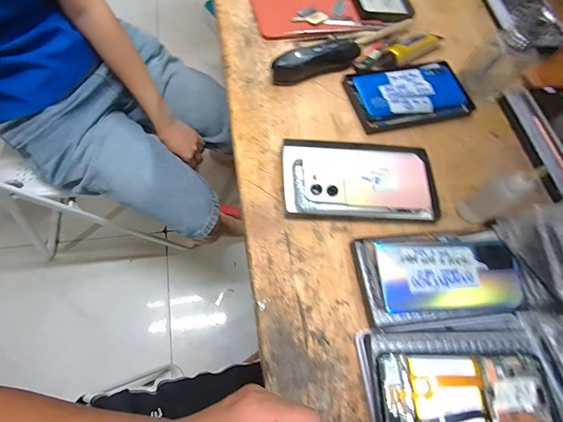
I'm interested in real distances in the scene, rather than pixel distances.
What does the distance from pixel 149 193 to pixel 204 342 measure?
56.2 cm

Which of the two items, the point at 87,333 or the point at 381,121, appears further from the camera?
the point at 87,333

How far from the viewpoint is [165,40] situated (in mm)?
1356

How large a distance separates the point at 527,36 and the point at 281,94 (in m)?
0.310

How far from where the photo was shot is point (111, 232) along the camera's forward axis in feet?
3.406

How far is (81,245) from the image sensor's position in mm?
991

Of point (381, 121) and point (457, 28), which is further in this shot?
point (457, 28)

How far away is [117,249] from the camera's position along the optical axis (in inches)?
39.86

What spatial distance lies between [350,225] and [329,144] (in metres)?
0.110

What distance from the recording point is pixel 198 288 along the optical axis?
1009 mm

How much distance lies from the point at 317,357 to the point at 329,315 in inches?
1.74

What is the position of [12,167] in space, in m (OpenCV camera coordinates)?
(-0.576, -0.093, 0.659)

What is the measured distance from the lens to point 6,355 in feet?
2.710

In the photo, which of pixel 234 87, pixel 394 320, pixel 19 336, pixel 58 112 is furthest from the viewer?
pixel 19 336

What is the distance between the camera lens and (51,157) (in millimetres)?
573

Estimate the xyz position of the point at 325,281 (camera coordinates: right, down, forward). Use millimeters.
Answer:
(47, 78, 374)

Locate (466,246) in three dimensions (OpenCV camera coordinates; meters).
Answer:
(0.201, 0.039, 0.384)

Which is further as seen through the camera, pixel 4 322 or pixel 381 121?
pixel 4 322

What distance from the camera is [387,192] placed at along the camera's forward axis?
0.419m

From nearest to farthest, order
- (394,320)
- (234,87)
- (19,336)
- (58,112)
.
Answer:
(394,320)
(234,87)
(58,112)
(19,336)

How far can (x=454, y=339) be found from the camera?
0.345 metres

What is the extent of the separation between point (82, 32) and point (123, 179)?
25.2 cm

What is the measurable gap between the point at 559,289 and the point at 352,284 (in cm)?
19.3
